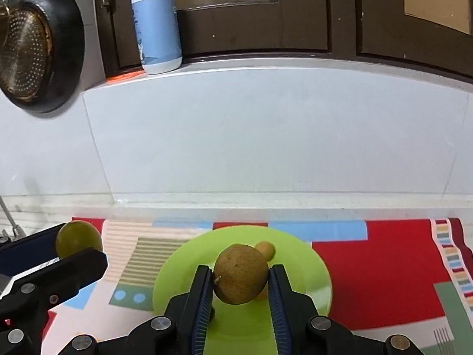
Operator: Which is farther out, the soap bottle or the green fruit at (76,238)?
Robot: The soap bottle.
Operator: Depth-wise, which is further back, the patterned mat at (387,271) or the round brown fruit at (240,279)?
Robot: The patterned mat.
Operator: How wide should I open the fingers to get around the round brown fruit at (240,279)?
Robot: About 2.3 cm.
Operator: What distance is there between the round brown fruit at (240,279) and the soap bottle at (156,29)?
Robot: About 32.9 cm.
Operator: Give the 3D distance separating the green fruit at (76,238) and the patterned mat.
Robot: About 36.4 cm.
